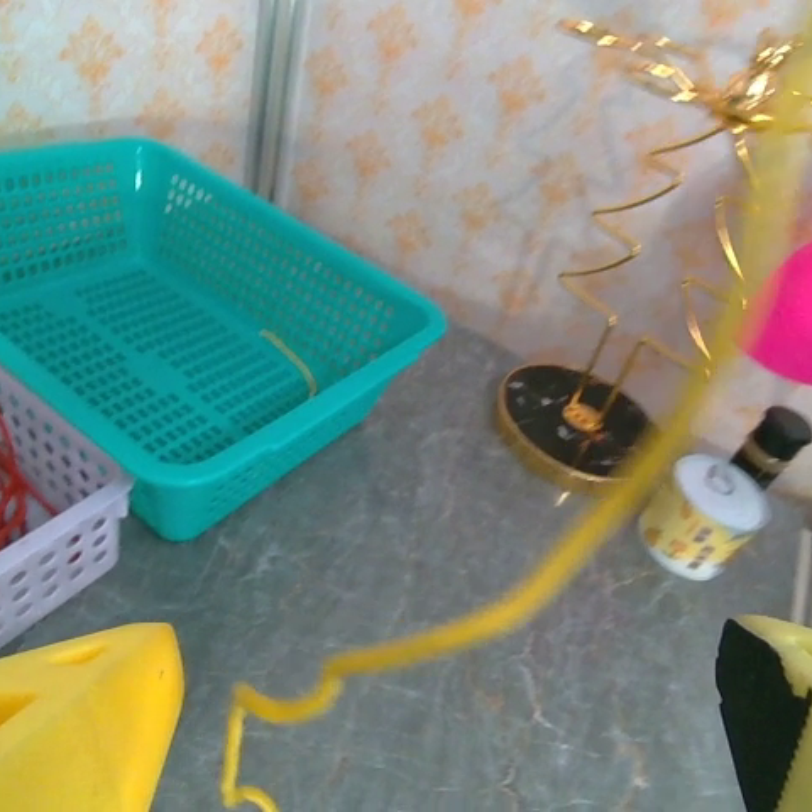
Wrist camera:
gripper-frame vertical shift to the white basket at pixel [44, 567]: 5.6 in down
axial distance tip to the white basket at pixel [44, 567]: 7.4 in
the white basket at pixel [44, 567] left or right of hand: left
